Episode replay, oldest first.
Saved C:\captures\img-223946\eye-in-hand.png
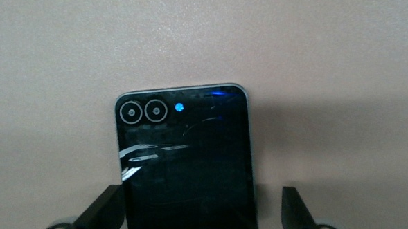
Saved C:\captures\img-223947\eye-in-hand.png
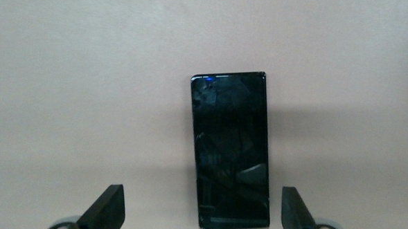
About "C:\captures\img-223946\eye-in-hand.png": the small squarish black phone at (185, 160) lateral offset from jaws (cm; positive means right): -1.0
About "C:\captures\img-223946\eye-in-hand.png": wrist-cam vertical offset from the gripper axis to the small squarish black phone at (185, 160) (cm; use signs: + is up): +2.7
